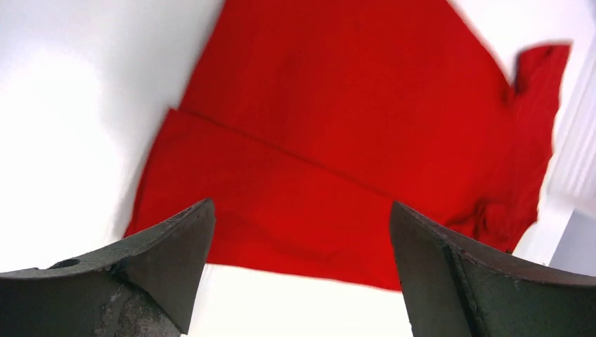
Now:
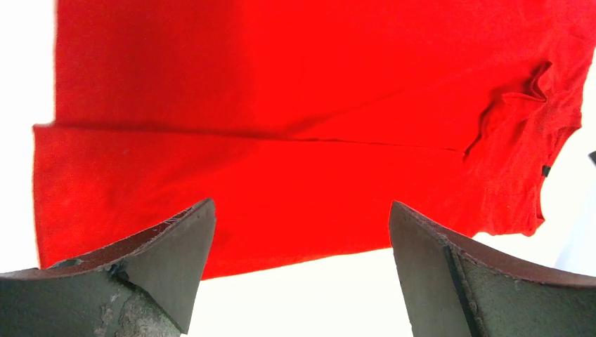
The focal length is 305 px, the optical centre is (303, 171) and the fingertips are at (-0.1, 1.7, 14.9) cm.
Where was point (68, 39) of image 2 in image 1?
[206, 57]
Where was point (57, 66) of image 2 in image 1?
[193, 73]
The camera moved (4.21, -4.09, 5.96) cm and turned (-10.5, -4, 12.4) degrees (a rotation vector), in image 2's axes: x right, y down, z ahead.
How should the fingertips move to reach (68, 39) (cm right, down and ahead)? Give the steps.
In image 1: (206, 57)
Lens distortion: small
Corrected for the turn = (206, 57) rotated by (10.5, 4, -12.4) degrees = (192, 16)
Parallax in x = 192 − 68 = 124 px
Pixels from centre = 192 − 303 = -111 px
Depth = (focal length × move right − pixels from centre × move ahead) ÷ parallax = (305 × 4.21 − (-111) × 5.96) ÷ 124 = (1284.05 − (-661.56)) ÷ 124 = 1945.61 ÷ 124 = 15.7 cm
Right of the camera ≈ -12.3 cm
Down from the camera ≈ -6.9 cm
From the fingertips = (right, down, depth) − fingertips = (-12.3, -6.9, 15.7) − (-0.1, 1.7, 14.9) = (-12.2, -8.6, 0.8) cm
Would the fingertips close on that exact spot? no
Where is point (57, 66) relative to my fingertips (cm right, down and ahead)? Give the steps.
In image 1: (193, 73)
Lens distortion: small
Corrected for the turn = (193, 73) rotated by (10.5, 4, -12.4) degrees = (184, 37)
Parallax in x = 184 − 57 = 127 px
Pixels from centre = 184 − 303 = -119 px
Depth = (focal length × move right − pixels from centre × move ahead) ÷ parallax = (305 × 4.21 − (-119) × 5.96) ÷ 127 = (1284.05 − (-709.24)) ÷ 127 = 1993.29 ÷ 127 = 15.7 cm
Right of the camera ≈ -12.9 cm
Down from the camera ≈ -5.5 cm
From the fingertips = (right, down, depth) − fingertips = (-12.9, -5.5, 15.7) − (-0.1, 1.7, 14.9) = (-12.8, -7.2, 0.8) cm
Would the fingertips close on that exact spot? no
